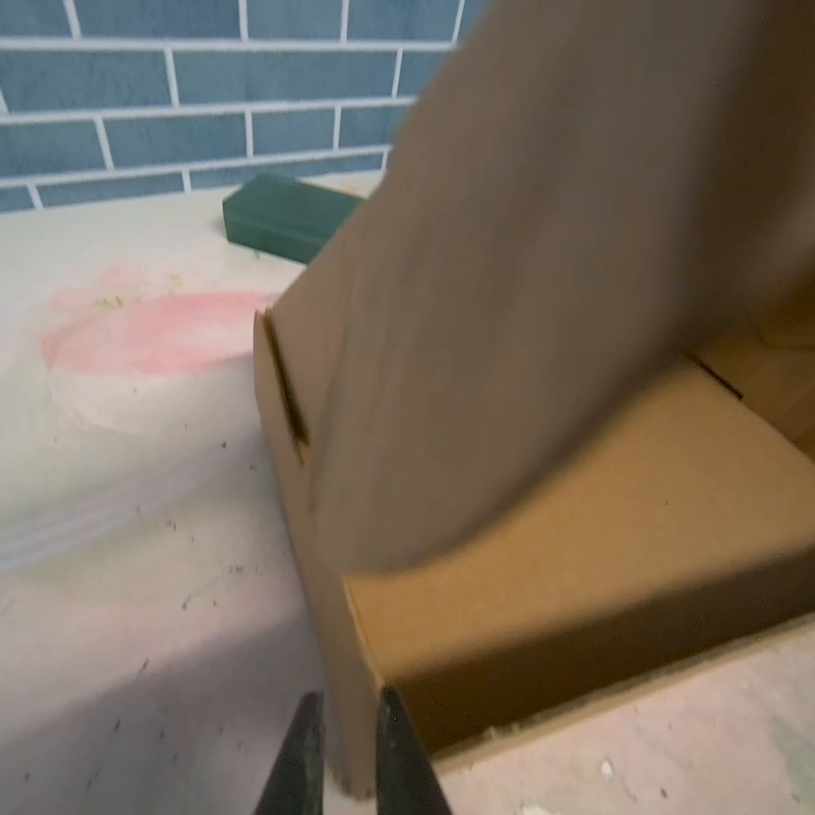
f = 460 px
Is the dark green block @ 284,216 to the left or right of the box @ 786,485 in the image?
Left.
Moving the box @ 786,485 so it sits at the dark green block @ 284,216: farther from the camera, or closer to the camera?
Farther.
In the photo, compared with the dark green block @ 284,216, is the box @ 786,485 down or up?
Down.
